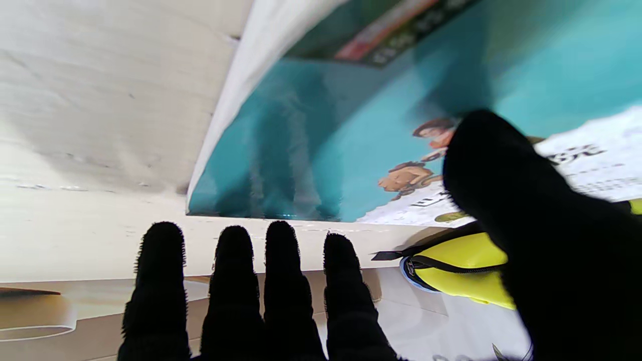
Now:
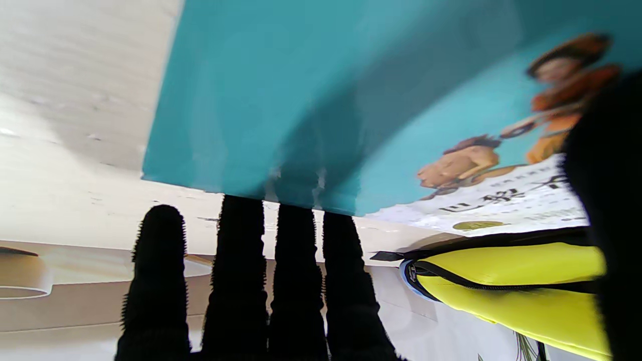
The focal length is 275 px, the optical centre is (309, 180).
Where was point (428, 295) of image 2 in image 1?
[427, 286]
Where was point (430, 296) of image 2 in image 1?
[429, 287]
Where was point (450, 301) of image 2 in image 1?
[446, 289]
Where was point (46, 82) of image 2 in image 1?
[119, 153]
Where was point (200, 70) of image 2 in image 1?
[229, 137]
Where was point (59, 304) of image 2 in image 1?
[84, 338]
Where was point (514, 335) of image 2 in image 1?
hidden
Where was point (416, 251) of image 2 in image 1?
[412, 247]
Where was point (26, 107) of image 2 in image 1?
[99, 169]
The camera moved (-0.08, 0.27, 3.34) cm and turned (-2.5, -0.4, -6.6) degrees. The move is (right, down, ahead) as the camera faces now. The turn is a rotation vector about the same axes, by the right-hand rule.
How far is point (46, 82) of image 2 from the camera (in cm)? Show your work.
Same point in image 1: (119, 153)
Lens distortion: small
Corrected for the turn = (119, 153) rotated by (2.5, 0.4, 6.6) degrees = (126, 119)
Parallax in x = 126 - 46 = 80 px
Pixels from centre = 126 - 309 = -183 px
Depth = (focal length * move right - pixels from centre * move ahead) / parallax = (275 * (-0.08) - (-183) * 3.34) / 80 = (-22 - (-611.22)) / 80 = 589.22 / 80 = 7.4 cm
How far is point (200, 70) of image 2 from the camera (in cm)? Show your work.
Same point in image 1: (229, 137)
Lens distortion: small
Corrected for the turn = (229, 137) rotated by (2.5, 0.4, 6.6) degrees = (237, 116)
Parallax in y = 116 - 70 = 46 px
Pixels from centre = 116 - 180 = -64 px
Depth = (focal length * move down - pixels from centre * move ahead) / parallax = (275 * 0.27 - (-64) * 3.34) / 46 = (74.25 - (-213.76)) / 46 = 288.01 / 46 = 6.3 cm
